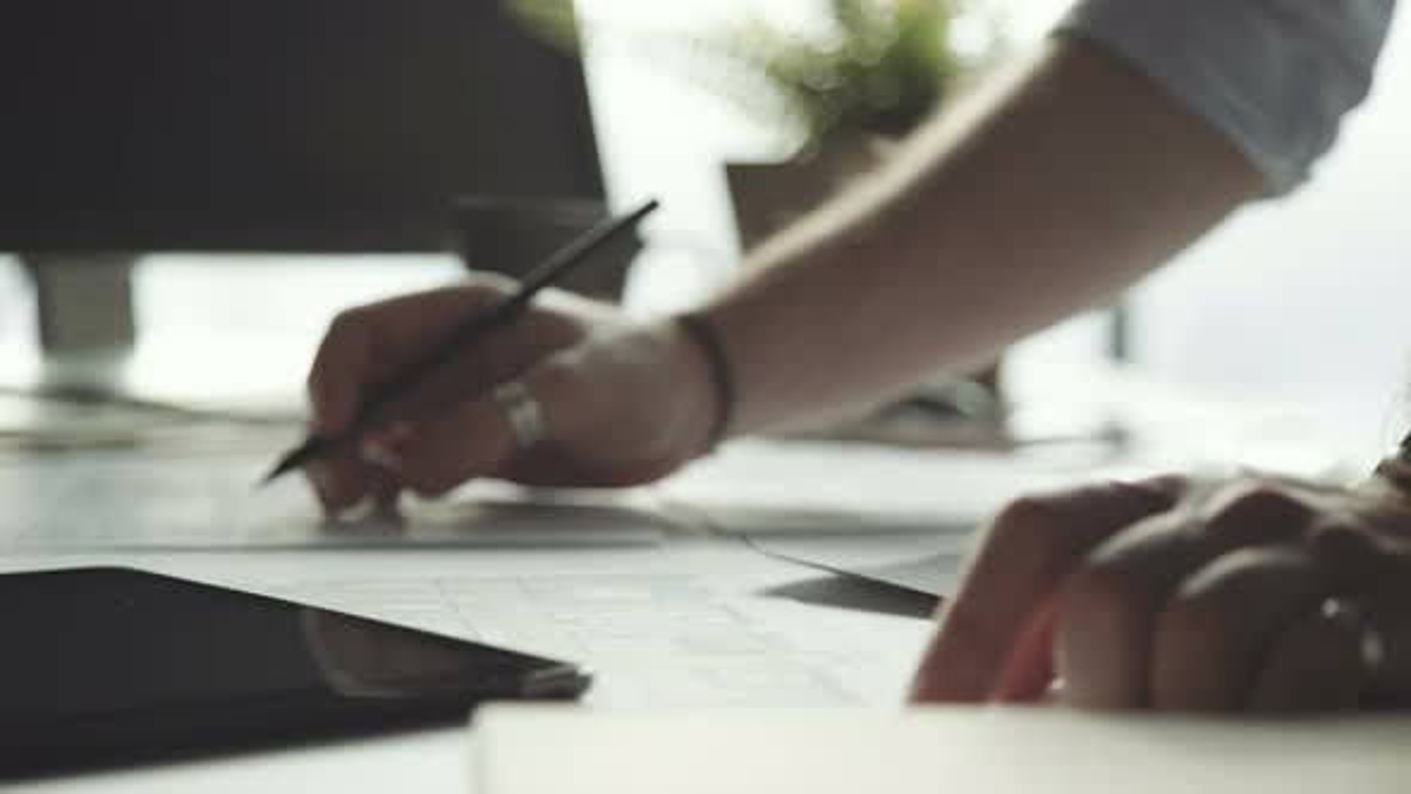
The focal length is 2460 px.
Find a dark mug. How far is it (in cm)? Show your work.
Pixel: (539, 240)
Edges: (453, 218), (630, 261)
Apparent size = √((630 − 453)² + (261 − 218)²) = 182 px
True size ≈ 8.4 cm
Depth = focal length × true size / apparent size = 2460 × 8.4 / 182 = 113.5 cm
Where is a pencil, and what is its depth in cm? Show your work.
Pixel: (462, 338)
Edges: (261, 481), (654, 199)
Apparent size = √((654 − 261)² + (481 − 199)²) = 484 px
True size ≈ 18.3 cm
Depth = focal length × true size / apparent size = 2460 × 18.3 / 484 = 93.0 cm
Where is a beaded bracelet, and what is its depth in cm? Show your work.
Pixel: (716, 371)
Edges: (699, 314), (723, 438)
Apparent size = √((723 − 699)² + (438 − 314)²) = 126 px
True size ≈ 5.1 cm
Depth = focal length × true size / apparent size = 2460 × 5.1 / 126 = 99.6 cm
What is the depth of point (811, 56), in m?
1.262
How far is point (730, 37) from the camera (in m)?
1.300
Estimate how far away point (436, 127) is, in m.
1.228
